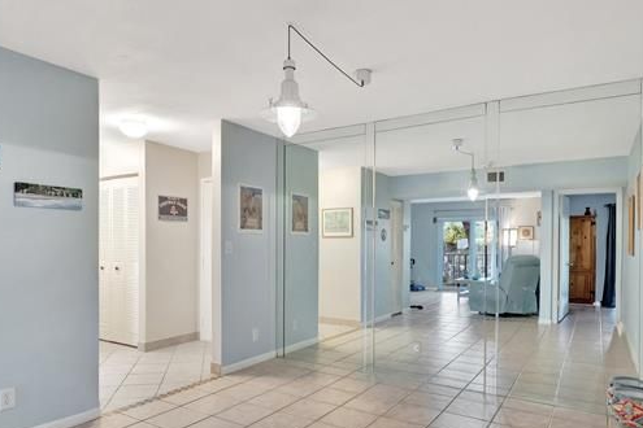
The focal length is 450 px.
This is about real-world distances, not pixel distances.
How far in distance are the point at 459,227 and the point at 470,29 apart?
8966mm

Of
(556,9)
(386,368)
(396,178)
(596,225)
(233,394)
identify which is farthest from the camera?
(596,225)

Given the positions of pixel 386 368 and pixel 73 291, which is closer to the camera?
pixel 73 291

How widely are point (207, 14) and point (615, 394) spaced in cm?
372

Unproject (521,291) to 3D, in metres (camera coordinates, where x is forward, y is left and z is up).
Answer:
(7.24, -3.23, -1.27)

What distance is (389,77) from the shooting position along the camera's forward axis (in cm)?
350

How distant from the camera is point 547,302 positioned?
6763 mm

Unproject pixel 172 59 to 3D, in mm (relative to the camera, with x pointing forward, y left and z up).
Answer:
(3103, 1012, 1040)

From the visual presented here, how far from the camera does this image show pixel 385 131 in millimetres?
4871

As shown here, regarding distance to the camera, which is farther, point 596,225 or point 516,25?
point 596,225

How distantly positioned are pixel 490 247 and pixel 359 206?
2.39 m

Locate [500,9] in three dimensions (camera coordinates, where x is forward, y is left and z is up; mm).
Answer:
(2518, -965, 1093)

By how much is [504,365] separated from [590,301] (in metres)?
6.34

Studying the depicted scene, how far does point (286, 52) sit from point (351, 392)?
2.81m

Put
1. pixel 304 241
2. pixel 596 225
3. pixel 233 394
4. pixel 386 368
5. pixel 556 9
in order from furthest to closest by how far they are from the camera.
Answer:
pixel 596 225
pixel 304 241
pixel 386 368
pixel 233 394
pixel 556 9

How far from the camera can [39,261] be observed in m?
3.01

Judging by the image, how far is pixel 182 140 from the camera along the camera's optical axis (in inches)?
215

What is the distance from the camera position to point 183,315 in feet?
19.2

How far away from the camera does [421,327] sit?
6.61 metres

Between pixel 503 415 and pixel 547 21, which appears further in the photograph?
pixel 503 415

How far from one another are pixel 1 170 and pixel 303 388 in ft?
9.38

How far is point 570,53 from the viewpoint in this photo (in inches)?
122

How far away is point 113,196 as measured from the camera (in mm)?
5788
